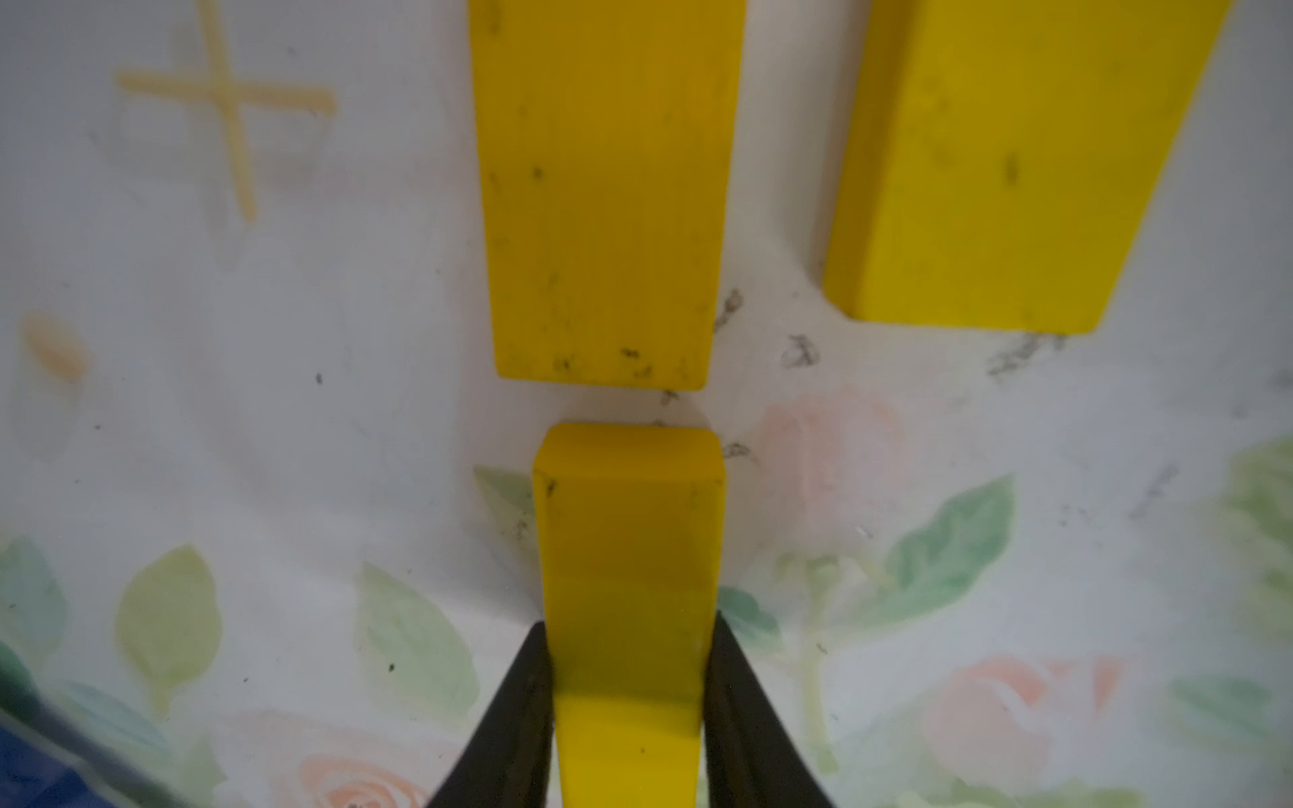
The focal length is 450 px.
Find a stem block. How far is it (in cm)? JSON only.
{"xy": [601, 190], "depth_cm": 5.3}
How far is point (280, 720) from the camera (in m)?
0.124
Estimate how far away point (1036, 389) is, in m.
0.072
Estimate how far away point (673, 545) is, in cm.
7.1
